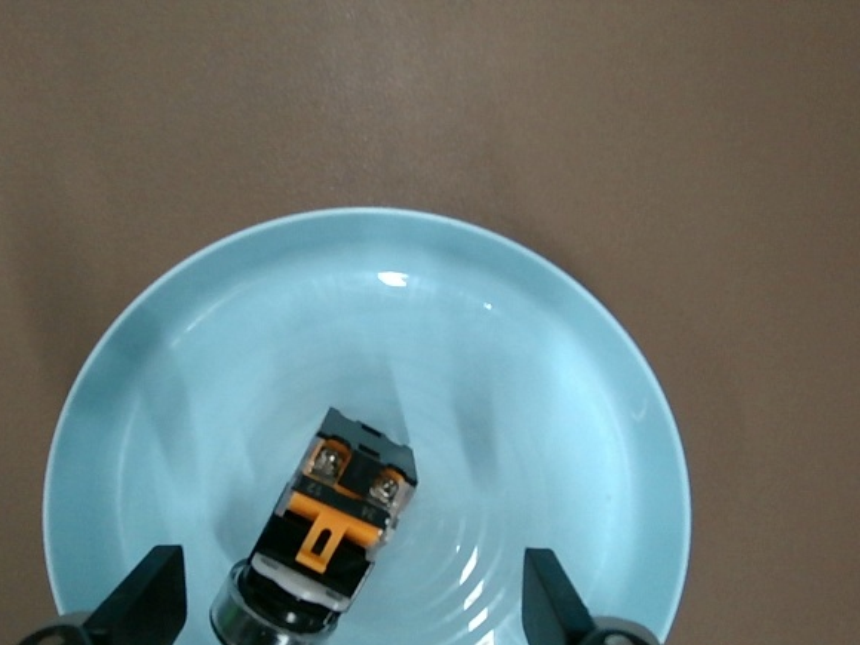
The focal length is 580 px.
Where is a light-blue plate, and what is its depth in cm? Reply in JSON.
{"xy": [417, 322], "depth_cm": 17.4}
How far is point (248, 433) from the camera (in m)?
0.179
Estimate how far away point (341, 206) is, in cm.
17.4
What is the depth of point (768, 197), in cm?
17.6
